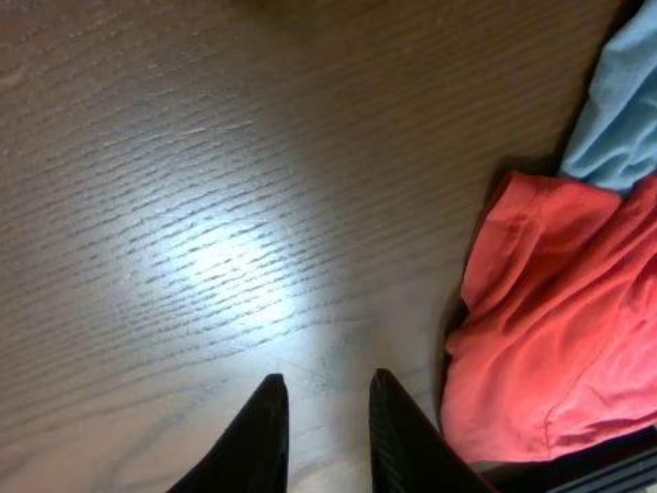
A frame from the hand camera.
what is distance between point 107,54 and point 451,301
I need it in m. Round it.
0.19
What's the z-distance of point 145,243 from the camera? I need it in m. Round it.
0.19
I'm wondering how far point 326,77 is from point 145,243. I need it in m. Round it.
0.10
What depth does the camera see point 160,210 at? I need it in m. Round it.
0.18
